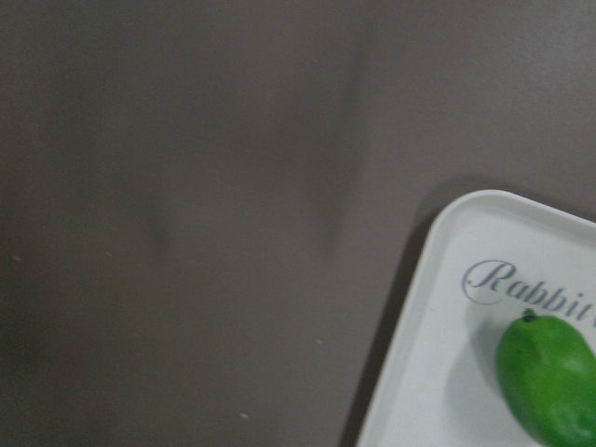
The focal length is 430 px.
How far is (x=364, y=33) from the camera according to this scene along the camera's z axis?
0.799 feet

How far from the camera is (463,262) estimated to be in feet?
0.81

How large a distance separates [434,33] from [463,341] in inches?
6.90

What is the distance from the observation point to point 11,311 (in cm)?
25.6

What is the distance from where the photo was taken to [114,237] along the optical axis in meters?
0.25

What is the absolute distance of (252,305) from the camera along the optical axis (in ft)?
0.83

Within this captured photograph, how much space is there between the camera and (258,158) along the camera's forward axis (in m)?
0.25

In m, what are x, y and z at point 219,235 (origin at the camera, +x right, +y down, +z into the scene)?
(-0.046, 0.005, 0.251)

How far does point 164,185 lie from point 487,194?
181 millimetres

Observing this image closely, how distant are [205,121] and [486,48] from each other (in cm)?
16.4

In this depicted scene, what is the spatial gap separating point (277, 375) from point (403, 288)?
0.09 m

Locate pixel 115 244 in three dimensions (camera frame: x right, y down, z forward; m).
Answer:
(-0.107, 0.011, 0.252)

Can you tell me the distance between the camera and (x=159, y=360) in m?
0.26

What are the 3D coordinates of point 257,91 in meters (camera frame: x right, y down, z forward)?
(-0.023, -0.076, 0.246)

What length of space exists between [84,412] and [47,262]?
0.303ft

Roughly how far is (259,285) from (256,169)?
2.63 inches

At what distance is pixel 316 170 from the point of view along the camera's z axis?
0.25m

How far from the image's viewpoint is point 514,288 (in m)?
0.25
